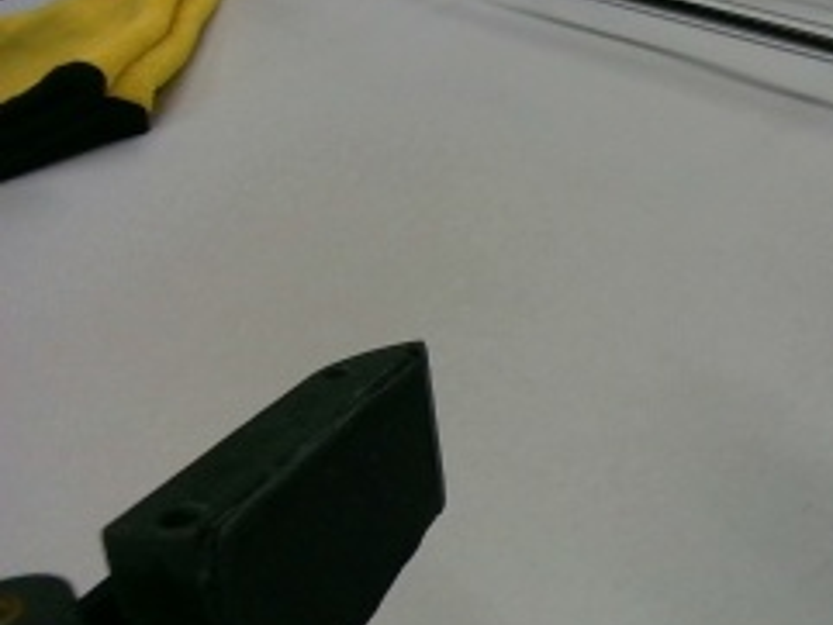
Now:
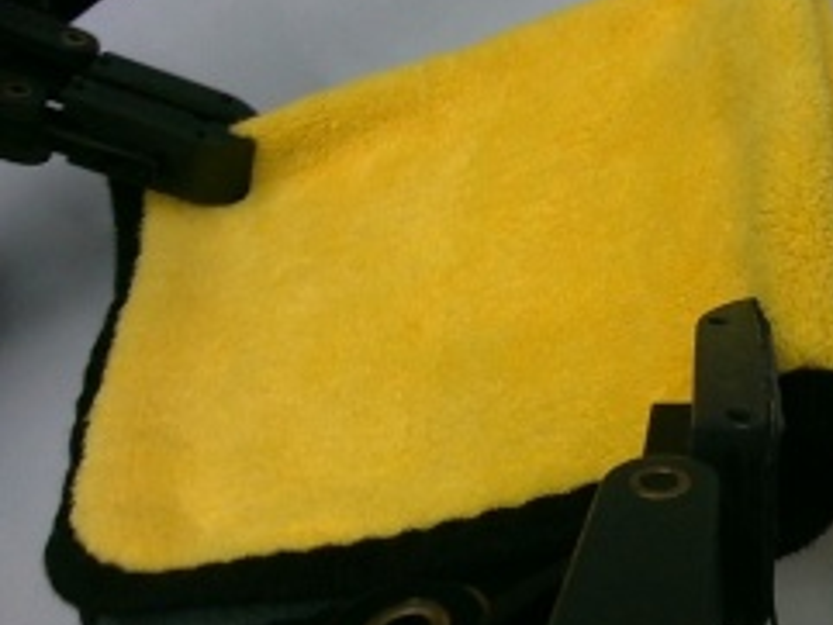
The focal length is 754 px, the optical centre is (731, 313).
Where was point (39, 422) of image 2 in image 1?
out of view
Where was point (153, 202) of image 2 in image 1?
out of view
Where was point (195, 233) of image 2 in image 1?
out of view
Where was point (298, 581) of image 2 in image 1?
out of view
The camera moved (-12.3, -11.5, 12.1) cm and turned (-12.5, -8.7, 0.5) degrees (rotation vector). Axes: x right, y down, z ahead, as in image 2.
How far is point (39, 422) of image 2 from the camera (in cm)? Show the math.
In image 1: out of view, so can't triangulate
Depth ≈ 21.4 cm
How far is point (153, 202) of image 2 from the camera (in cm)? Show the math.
In image 1: out of view, so can't triangulate
Depth ≈ 21.3 cm
